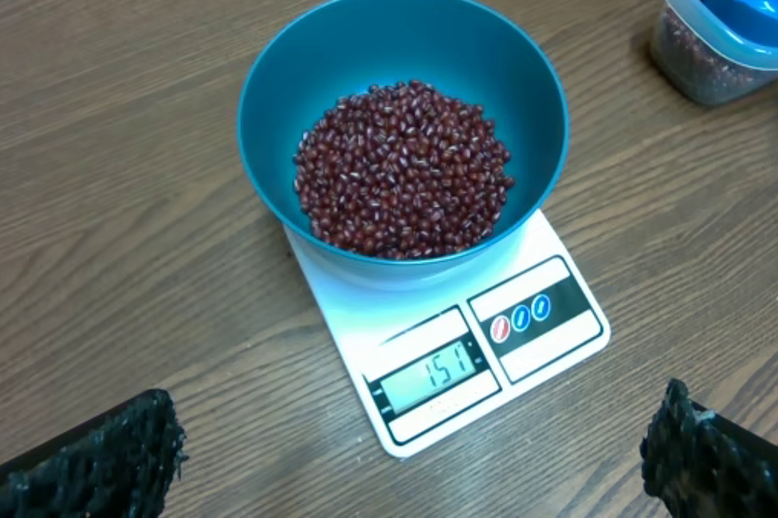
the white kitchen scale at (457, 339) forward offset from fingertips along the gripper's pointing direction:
0.167 meters
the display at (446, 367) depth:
0.287 meters
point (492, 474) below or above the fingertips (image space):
below
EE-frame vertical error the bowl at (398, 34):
up 0.053 meters
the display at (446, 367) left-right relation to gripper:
right
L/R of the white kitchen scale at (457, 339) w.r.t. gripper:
right
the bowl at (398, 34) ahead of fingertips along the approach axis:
0.256 meters
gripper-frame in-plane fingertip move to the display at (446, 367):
right 0.014 meters, then down 0.118 meters
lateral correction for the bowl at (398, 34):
left
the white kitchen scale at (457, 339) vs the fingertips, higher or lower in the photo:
higher
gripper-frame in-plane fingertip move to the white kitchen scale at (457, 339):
right 0.020 meters, then down 0.107 meters
